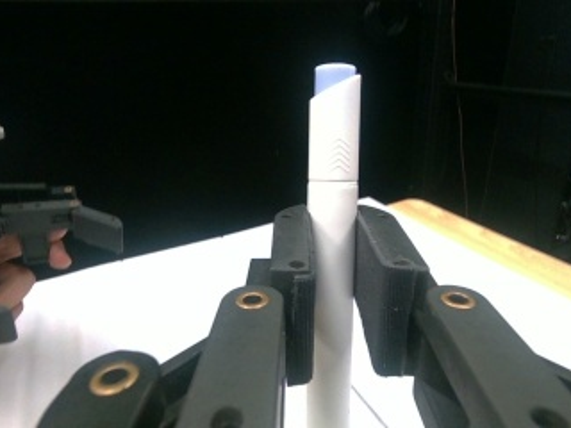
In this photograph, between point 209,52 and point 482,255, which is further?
point 209,52

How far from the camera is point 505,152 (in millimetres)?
1457

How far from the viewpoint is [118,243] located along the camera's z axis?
288 millimetres

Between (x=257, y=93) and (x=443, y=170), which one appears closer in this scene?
(x=257, y=93)

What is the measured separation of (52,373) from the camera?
0.32 meters

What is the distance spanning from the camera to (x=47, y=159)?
2.388ft

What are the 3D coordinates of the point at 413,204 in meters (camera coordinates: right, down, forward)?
(0.215, -0.017, 0.650)

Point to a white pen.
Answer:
[334,222]

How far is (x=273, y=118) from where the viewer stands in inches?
36.25

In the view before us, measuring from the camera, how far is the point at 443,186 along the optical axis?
1436 mm

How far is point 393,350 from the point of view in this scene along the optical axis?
0.08m

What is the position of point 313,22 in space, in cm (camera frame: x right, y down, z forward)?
(6.7, -46.6, 93.7)

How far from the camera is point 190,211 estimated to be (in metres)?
0.87

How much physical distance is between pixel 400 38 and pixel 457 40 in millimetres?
311

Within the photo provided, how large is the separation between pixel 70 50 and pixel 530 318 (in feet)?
2.64

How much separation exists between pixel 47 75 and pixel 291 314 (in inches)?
31.29

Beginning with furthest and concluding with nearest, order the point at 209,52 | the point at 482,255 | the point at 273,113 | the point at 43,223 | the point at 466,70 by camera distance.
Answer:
the point at 466,70 → the point at 273,113 → the point at 209,52 → the point at 482,255 → the point at 43,223

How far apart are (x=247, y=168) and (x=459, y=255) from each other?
22.24 inches
